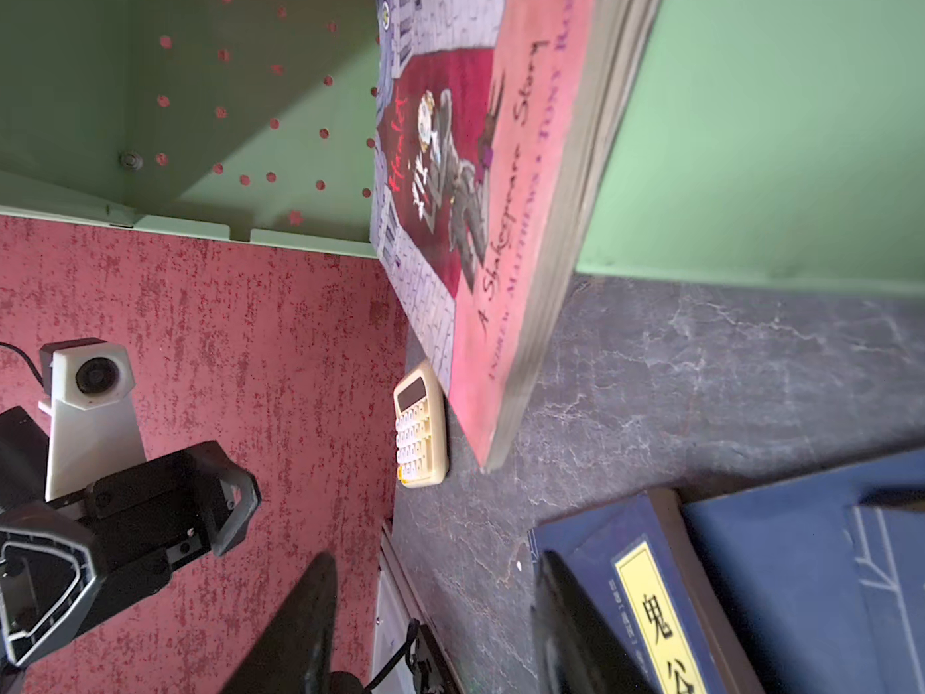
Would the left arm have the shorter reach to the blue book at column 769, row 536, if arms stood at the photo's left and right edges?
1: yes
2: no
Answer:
2
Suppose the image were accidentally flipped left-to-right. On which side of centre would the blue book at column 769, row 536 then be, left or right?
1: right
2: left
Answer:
2
